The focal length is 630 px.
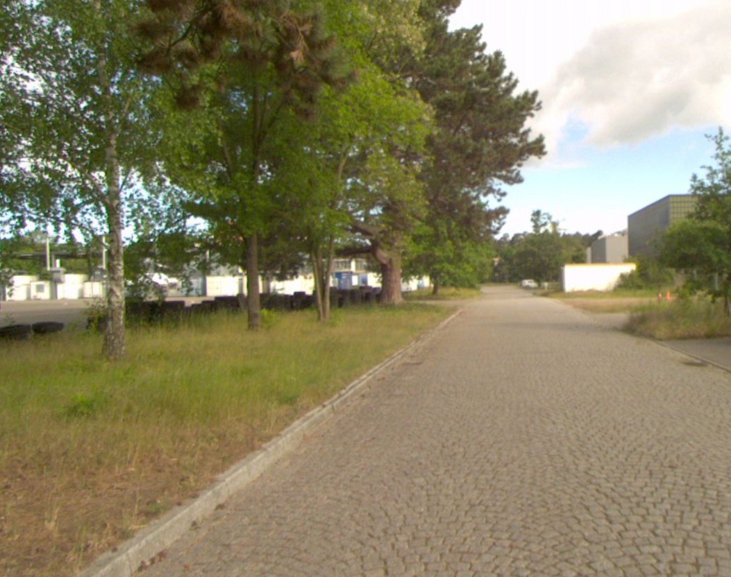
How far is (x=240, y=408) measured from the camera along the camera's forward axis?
706 cm

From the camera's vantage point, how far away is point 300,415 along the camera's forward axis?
25.7 feet

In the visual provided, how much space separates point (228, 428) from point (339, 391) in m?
2.91

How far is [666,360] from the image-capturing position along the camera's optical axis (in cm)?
1239

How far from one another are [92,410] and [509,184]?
88.8 feet

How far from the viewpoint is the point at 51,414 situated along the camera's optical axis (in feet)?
23.5

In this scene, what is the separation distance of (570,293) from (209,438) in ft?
156

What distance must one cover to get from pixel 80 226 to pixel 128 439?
6509mm

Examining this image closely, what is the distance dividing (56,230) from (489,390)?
320 inches

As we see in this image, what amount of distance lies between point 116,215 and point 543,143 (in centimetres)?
2261

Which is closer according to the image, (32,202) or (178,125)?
(178,125)

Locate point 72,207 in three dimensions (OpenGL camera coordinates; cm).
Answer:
(-485, 141, -1233)

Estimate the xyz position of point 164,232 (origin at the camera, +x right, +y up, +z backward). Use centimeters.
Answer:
(-503, 149, -1831)

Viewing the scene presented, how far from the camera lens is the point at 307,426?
754 cm

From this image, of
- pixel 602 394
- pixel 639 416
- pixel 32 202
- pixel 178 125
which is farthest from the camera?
pixel 32 202

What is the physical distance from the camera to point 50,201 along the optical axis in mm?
11410

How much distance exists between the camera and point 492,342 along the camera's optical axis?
654 inches

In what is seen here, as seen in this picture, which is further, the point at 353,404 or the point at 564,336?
the point at 564,336

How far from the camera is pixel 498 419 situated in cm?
742

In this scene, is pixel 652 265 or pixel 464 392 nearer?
pixel 464 392

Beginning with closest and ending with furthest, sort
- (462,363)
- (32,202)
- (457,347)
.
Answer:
(32,202) → (462,363) → (457,347)

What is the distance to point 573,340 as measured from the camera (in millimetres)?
16289

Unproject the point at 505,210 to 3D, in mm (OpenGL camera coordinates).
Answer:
(8087, 4354, -34363)
